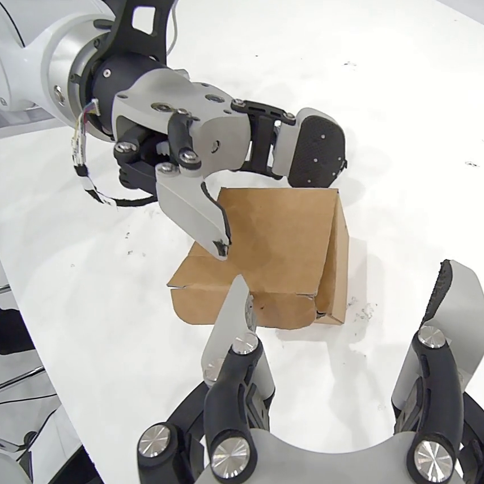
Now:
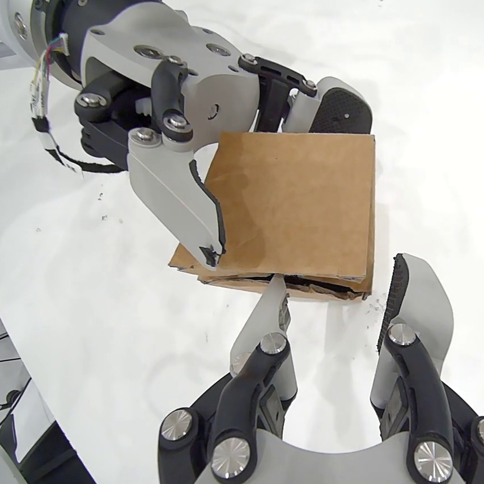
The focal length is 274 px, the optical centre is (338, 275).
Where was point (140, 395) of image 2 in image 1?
[154, 407]
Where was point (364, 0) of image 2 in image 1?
[341, 65]
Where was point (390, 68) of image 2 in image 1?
[364, 116]
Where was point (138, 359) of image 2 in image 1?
[153, 374]
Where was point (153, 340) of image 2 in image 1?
[167, 356]
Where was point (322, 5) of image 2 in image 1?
[308, 71]
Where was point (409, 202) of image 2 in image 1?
[386, 222]
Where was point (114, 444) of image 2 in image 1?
[130, 455]
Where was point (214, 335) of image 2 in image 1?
hidden
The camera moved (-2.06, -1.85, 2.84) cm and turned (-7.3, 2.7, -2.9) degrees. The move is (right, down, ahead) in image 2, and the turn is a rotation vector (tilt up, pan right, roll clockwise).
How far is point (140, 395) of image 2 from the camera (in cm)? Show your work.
Same point in image 1: (154, 407)
Lens distortion: small
Without the rotation = (154, 407) rotated by (7.3, -2.7, 2.9) degrees = (139, 360)
Shift in y = 360 - 395 = -35 px
Pixels from centre = 360 - 275 = 85 px
Depth = (focal length × move down - pixels from centre × move ahead) / shift = (274 × (-1.85) - 85 × 2.84) / (-35) = (-506.9 - 241.4) / (-35) = -748.3 / (-35) = 21.4 cm
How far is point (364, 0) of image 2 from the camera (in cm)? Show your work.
Same point in image 1: (341, 65)
Lens distortion: too large to triangulate
Depth by eye ≈ 22.7 cm
